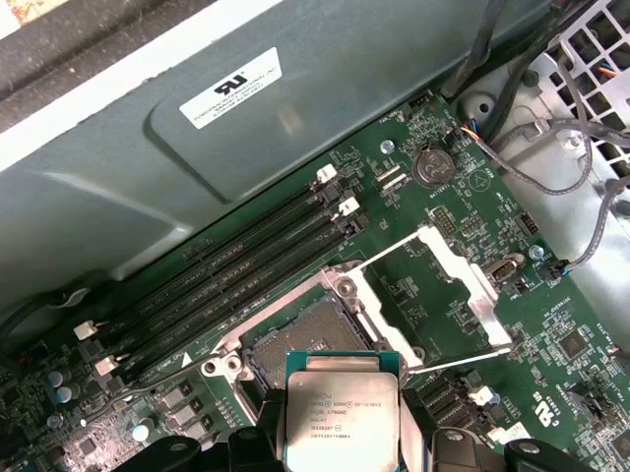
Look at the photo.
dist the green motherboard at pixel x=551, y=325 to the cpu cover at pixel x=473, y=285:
91 millimeters
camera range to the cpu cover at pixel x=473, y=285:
156 millimeters
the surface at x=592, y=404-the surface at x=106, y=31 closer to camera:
the surface at x=106, y=31
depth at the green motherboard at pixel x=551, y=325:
212 millimeters
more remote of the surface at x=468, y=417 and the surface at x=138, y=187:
the surface at x=468, y=417
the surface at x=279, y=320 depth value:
208 millimeters
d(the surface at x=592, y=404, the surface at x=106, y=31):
253 millimeters
